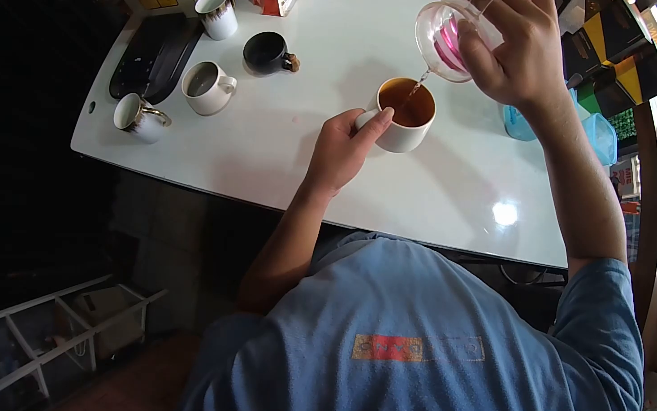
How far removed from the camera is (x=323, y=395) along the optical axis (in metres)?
0.16

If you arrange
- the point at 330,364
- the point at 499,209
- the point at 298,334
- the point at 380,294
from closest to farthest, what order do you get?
the point at 330,364 → the point at 298,334 → the point at 380,294 → the point at 499,209

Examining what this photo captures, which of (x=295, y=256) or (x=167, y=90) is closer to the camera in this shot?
(x=295, y=256)

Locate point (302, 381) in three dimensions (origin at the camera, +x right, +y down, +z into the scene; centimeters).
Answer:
(-2.2, 12.4, 16.7)

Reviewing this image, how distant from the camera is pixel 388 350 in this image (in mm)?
186

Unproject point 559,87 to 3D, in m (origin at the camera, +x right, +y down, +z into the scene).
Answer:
(0.186, -0.097, 0.150)

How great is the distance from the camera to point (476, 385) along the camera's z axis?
14.5 centimetres

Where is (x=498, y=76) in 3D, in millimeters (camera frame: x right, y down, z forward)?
(122, -95, 157)

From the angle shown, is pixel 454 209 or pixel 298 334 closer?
pixel 298 334

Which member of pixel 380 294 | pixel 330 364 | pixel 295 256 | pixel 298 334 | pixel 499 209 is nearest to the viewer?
pixel 330 364

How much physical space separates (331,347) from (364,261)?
0.489ft

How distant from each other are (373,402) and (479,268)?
162.4cm

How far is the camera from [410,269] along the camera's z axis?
0.31m

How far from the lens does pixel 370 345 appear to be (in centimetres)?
19.3

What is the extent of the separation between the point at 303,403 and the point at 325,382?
23 millimetres

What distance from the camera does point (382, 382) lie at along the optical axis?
0.16 m

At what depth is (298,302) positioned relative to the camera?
257mm

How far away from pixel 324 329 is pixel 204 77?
494 millimetres

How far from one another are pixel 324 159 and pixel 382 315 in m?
0.18

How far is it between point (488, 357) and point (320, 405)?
13.0 cm

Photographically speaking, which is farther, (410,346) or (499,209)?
(499,209)

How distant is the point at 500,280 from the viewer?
1.35m

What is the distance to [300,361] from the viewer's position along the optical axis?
0.601 feet
